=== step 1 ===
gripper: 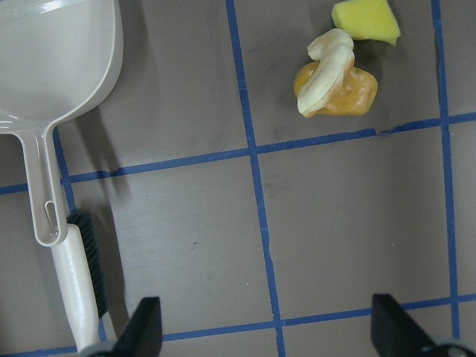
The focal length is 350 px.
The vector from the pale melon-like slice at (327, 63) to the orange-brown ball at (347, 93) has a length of 4.7cm.
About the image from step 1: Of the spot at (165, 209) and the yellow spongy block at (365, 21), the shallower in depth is the yellow spongy block at (365, 21).
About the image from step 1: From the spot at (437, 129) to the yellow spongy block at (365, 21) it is 16.0cm.
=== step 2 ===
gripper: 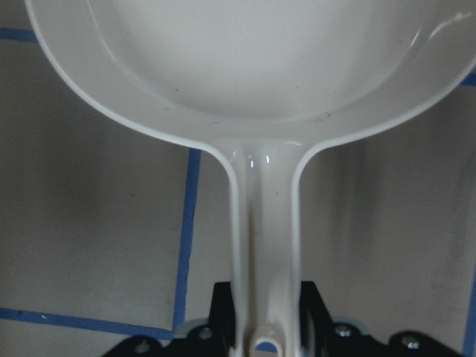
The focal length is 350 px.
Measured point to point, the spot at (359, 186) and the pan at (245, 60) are 14.3cm apart.
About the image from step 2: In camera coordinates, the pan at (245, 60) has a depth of 20.4cm.
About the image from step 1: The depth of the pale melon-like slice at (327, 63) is 33.7cm.
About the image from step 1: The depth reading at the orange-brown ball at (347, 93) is 36.8cm.
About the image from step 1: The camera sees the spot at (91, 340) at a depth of 42.1cm.
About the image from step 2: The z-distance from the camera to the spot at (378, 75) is 20.0cm.
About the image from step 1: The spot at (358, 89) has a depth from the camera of 36.9cm.
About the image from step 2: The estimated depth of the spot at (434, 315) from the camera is 28.6cm.
